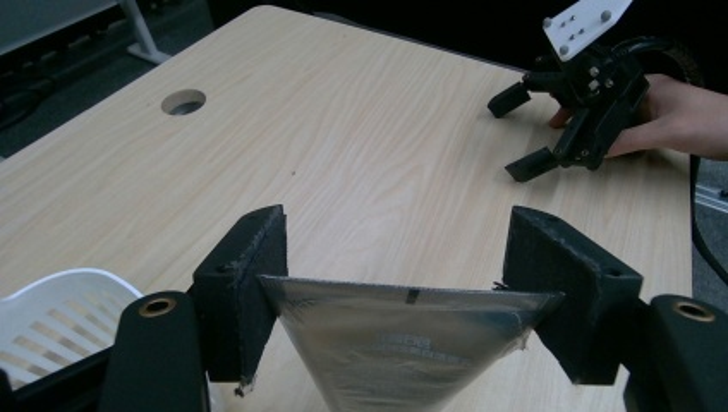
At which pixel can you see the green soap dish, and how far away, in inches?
no green soap dish in view
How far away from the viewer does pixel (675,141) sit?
roughly 12.2 inches
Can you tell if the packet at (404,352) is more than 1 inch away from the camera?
yes
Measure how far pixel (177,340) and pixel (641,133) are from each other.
roughly 15.0 inches
